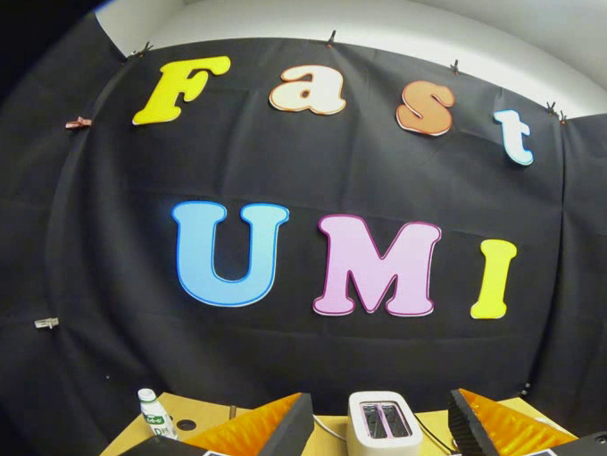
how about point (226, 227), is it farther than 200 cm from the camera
no
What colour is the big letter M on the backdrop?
Light pinkish purple
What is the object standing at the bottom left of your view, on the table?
It is a small white bottle with some green on its label.
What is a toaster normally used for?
It is used for browning slices of bread with heat.
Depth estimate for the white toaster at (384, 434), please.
37.0 cm
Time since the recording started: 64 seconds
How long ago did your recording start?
64 seconds ago
